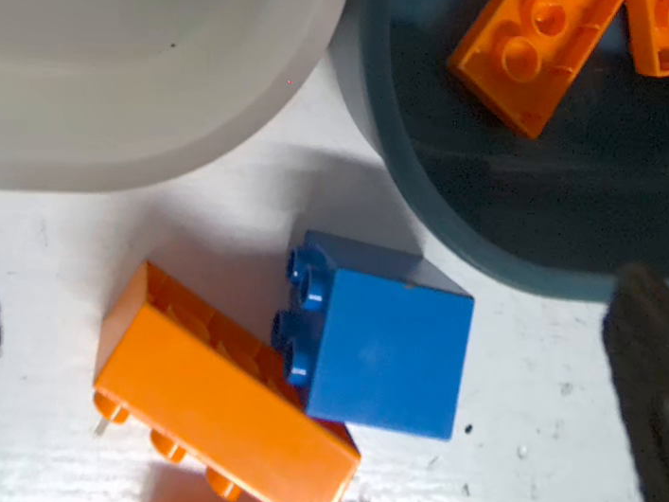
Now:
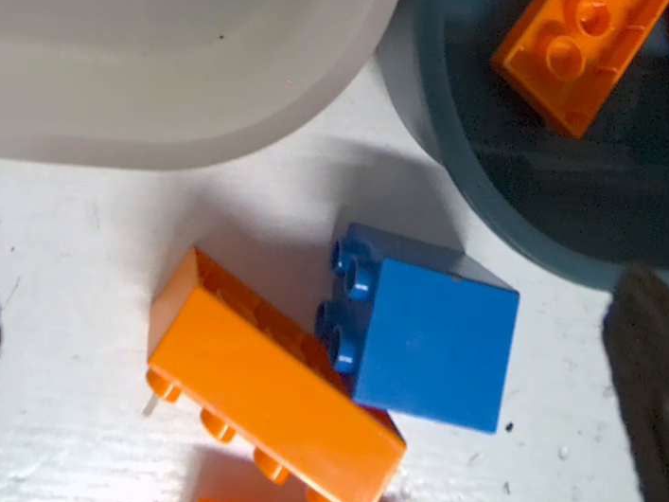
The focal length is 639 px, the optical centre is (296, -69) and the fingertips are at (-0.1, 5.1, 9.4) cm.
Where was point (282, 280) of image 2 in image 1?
[238, 291]
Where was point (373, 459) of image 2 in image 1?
[326, 472]
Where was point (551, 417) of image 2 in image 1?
[509, 417]
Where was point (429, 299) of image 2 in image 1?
[383, 307]
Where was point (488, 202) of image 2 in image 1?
[434, 212]
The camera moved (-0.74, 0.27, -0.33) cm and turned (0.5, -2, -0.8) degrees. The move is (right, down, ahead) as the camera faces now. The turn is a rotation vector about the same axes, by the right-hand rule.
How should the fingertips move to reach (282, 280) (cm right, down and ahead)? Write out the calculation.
In image 1: (238, 291)
Lens distortion: small
Corrected for the turn = (238, 291) rotated by (-0.5, 2, 0.8) degrees = (255, 297)
Parallax in x = 255 − 282 = -27 px
Pixels from centre = 255 − 296 = -41 px
Depth = (focal length × move right − pixels from centre × move ahead) ÷ parallax = (639 × (-0.74) − (-41) × (-0.33)) ÷ (-27) = (-472.86 − 13.53) ÷ (-27) = -486.39 ÷ (-27) = 18.0 cm
Right of the camera ≈ -0.4 cm
Down from the camera ≈ 9.2 cm
Offset = (right, down, depth) − fingertips = (-0.4, 9.2, 18.0) − (-0.1, 5.1, 9.4) = (-0.3, 4.1, 8.6) cm
Between the fingers? no
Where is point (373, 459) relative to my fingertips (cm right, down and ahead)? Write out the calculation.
In image 1: (326, 472)
Lens distortion: small
Corrected for the turn = (326, 472) rotated by (-0.5, 2, 0.8) degrees = (341, 483)
Parallax in x = 341 − 373 = -32 px
Pixels from centre = 341 − 296 = 45 px
Depth = (focal length × move right − pixels from centre × move ahead) ÷ parallax = (639 × (-0.74) − 45 × (-0.33)) ÷ (-32) = (-472.86 − (-14.85)) ÷ (-32) = -458.01 ÷ (-32) = 14.3 cm
Right of the camera ≈ 1.7 cm
Down from the camera ≈ 11.1 cm
Offset = (right, down, depth) − fingertips = (1.7, 11.1, 14.3) − (-0.1, 5.1, 9.4) = (1.8, 6.0, 4.9) cm
Between the fingers? no
